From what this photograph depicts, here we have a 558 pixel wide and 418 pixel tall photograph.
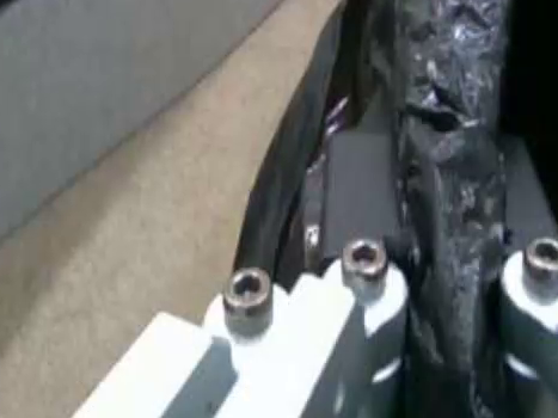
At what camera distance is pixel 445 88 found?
101mm

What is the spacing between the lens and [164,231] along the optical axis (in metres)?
0.63

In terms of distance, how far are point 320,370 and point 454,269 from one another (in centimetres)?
2.8

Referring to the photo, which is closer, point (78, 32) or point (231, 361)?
point (231, 361)

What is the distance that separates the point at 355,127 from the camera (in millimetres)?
132

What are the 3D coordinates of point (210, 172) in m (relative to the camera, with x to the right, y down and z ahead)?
(-0.074, -0.032, 0.682)

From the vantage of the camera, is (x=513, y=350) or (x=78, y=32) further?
(x=78, y=32)

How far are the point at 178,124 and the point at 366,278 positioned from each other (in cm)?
66.0

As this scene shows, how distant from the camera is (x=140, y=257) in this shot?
607mm

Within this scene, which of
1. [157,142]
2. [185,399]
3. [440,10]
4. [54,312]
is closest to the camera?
[185,399]

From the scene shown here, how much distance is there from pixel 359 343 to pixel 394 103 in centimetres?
3.7

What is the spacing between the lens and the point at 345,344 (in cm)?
8.3

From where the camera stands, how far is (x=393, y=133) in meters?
0.11

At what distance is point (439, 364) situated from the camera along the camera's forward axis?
9.1 cm

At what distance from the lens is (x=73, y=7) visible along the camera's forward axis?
57.8 centimetres

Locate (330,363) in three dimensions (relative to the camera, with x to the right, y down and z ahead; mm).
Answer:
(7, 15, 80)

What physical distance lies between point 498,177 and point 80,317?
1.696ft

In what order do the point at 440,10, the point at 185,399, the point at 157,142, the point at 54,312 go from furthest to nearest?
the point at 157,142, the point at 54,312, the point at 440,10, the point at 185,399

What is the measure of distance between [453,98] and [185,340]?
0.05m

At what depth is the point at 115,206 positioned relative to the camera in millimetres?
645

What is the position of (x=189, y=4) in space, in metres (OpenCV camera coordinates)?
(-0.107, -0.188, 0.717)

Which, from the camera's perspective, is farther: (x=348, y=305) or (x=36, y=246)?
(x=36, y=246)
